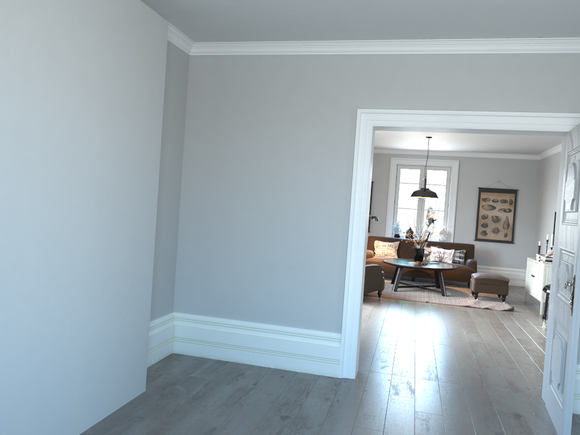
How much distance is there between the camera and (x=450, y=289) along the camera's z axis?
932cm

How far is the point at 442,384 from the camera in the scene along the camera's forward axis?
4125 mm

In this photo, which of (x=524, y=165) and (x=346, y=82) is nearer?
(x=346, y=82)

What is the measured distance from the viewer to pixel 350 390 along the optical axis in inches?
151

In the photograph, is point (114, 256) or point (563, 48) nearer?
point (114, 256)

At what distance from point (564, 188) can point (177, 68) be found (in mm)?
3207

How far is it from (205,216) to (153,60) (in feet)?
4.98

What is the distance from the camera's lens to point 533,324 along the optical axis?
675 centimetres

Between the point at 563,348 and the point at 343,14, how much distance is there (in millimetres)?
2699

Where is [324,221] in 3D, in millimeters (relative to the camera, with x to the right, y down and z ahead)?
(290, 62, 4178)

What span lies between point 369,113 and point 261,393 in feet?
7.60

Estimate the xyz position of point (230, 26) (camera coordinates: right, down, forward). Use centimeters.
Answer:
(-46, -146, 390)

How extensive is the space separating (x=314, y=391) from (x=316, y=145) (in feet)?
6.39

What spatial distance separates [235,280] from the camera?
4372mm

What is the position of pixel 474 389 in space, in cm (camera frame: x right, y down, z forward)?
(148, 142, 404)

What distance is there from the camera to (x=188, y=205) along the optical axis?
447cm

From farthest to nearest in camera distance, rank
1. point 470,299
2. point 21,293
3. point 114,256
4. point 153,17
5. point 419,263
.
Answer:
point 419,263 > point 470,299 > point 153,17 > point 114,256 > point 21,293

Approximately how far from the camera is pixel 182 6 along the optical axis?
11.7 feet

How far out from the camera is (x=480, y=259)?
10.7m

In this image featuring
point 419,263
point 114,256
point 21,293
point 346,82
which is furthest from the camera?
point 419,263

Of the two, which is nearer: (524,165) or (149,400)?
(149,400)

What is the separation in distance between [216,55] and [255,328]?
2.40m

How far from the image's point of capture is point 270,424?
3.16 meters
